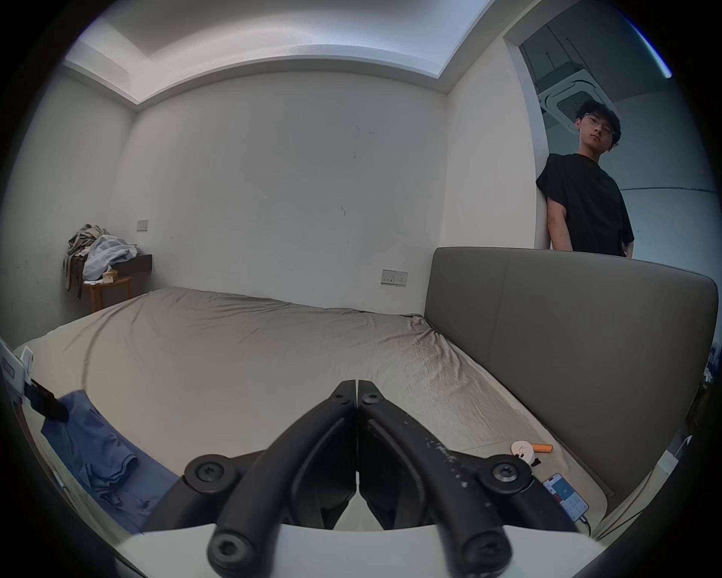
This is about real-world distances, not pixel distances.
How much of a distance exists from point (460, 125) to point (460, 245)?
887 millimetres

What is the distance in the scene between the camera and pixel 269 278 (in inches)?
53.34

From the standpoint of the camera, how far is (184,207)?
1.193m

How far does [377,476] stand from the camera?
70 mm

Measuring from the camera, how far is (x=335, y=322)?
1.159 m

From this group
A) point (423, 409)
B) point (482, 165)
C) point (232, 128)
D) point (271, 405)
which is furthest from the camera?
point (232, 128)

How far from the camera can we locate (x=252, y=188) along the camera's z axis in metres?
1.236

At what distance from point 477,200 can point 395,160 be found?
0.647 meters

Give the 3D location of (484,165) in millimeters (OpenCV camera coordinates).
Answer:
(651, -653, 877)

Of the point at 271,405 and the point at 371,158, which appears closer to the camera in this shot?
the point at 271,405

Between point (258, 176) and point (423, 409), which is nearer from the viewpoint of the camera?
point (423, 409)

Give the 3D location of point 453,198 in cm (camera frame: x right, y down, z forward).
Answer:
(60.4, -59.9, 123.5)

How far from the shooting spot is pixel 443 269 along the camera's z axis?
1209 millimetres

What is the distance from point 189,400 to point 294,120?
5.546 ft

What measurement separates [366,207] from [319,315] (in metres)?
0.752

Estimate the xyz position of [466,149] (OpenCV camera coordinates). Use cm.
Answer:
(65.7, -87.7, 104.6)

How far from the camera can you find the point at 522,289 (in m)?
0.584

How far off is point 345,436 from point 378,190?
144.0cm

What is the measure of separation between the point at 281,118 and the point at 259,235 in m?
0.897

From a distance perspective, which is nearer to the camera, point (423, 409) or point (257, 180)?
point (423, 409)

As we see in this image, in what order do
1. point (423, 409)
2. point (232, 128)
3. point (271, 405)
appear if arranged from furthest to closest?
point (232, 128)
point (423, 409)
point (271, 405)

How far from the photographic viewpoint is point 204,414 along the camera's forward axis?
357mm

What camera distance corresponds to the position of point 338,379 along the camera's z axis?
64.0 cm
